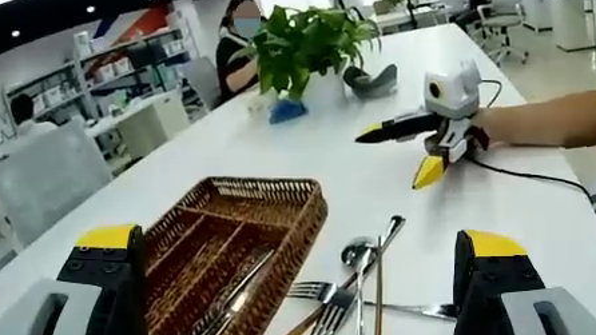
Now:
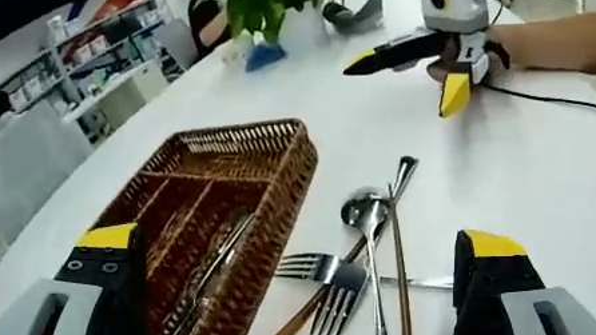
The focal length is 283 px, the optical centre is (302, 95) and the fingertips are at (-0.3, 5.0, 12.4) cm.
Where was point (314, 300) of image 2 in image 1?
[315, 314]
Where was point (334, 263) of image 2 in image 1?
[333, 289]
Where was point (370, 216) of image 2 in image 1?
[362, 259]
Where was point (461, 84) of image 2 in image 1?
[435, 165]
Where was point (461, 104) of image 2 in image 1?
[434, 180]
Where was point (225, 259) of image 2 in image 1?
[249, 281]
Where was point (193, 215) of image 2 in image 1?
[226, 247]
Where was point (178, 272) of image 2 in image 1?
[211, 289]
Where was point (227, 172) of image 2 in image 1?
[252, 215]
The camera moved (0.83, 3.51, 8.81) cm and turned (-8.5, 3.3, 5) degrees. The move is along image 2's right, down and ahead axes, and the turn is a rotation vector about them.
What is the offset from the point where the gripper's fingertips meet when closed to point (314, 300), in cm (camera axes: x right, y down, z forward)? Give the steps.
Match in image 1: (315, 314)
Lens distortion: too large to triangulate
Depth ≈ 17.2 cm
Right of the camera ≈ 0.9 cm
Down from the camera ≈ 15.5 cm
From the fingertips = (right, down, depth) - fingertips = (0.9, 15.5, 17.2) - (-0.3, 5.0, 12.4) = (1.2, 10.5, 4.8) cm
Between the fingers? no
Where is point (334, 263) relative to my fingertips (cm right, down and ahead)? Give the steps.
Match in image 1: (333, 289)
Lens distortion: too large to triangulate
Depth ≈ 18.8 cm
Right of the camera ≈ 2.5 cm
Down from the camera ≈ 12.9 cm
From the fingertips = (right, down, depth) - fingertips = (2.5, 12.9, 18.8) - (-0.3, 5.0, 12.4) = (2.8, 7.9, 6.4) cm
Between the fingers? no
